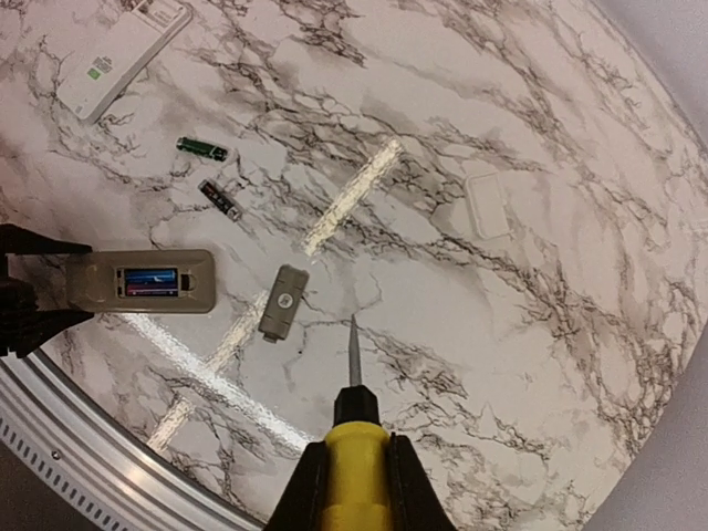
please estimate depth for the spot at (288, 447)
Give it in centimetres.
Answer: around 29.9 cm
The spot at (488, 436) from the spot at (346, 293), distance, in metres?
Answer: around 0.197 m
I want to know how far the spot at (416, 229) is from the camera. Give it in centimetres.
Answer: around 31.2 cm
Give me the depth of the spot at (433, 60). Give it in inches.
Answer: around 12.3 in
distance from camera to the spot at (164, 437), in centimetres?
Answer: around 28.4 cm
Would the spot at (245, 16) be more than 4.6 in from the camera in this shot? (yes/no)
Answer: yes
